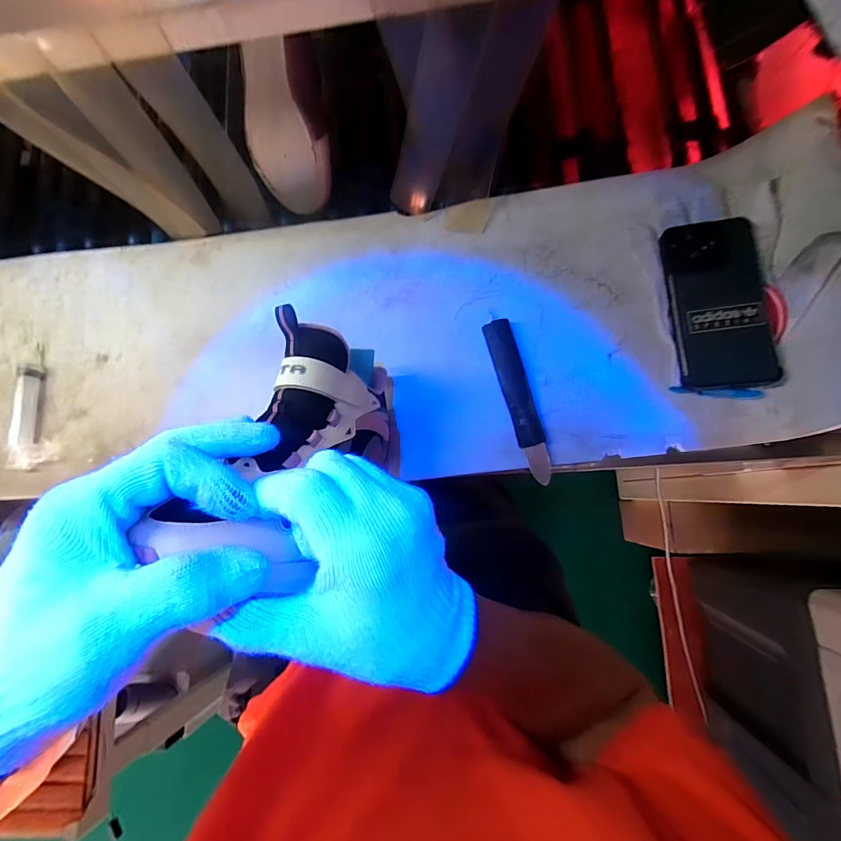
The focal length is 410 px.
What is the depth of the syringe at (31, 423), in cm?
46.6
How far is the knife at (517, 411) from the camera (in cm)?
41.1
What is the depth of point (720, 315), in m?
0.383
